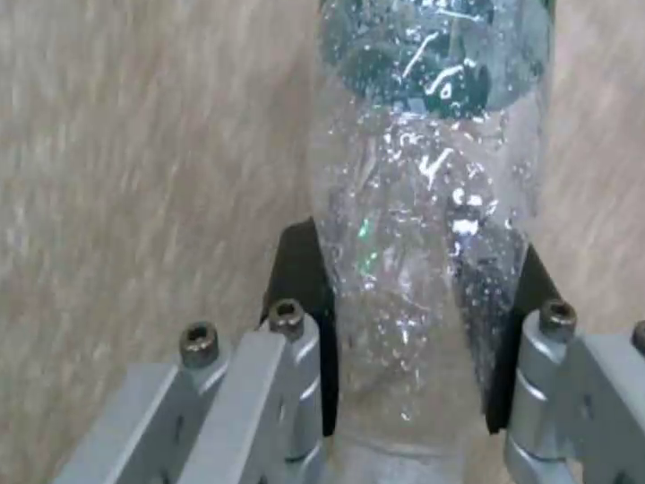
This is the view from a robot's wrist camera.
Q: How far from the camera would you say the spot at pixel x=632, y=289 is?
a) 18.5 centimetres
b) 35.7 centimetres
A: a
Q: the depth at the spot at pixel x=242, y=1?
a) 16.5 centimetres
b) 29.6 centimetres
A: a
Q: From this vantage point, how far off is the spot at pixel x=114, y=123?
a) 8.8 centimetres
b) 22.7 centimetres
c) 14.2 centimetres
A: c
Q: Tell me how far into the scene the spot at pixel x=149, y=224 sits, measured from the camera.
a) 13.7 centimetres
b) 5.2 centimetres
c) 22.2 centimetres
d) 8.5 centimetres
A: a
